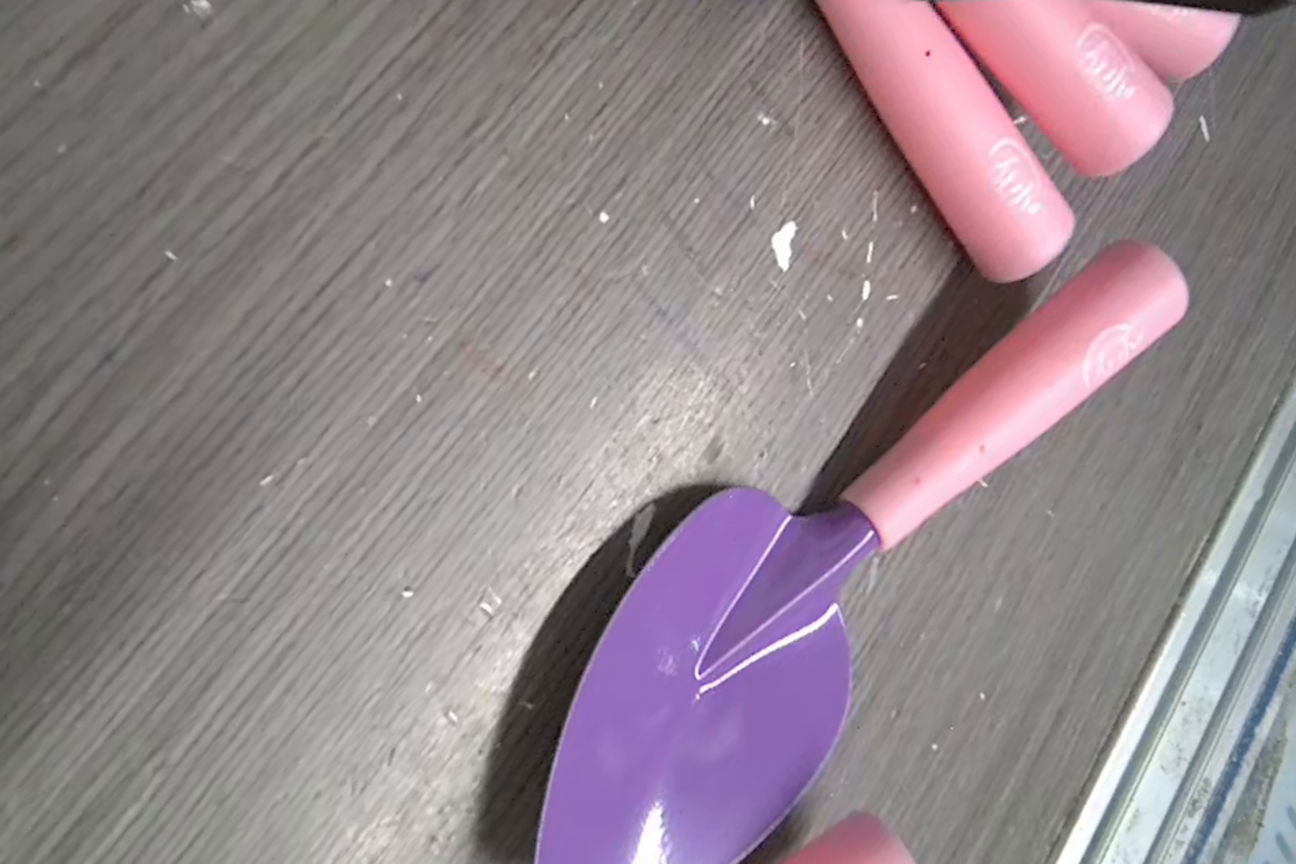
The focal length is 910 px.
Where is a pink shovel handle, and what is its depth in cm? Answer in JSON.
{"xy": [1118, 304], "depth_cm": 22.6}
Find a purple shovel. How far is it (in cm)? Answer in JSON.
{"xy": [709, 713], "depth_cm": 20.9}
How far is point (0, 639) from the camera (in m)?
0.145
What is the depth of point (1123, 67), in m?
0.212
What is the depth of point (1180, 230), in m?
0.297
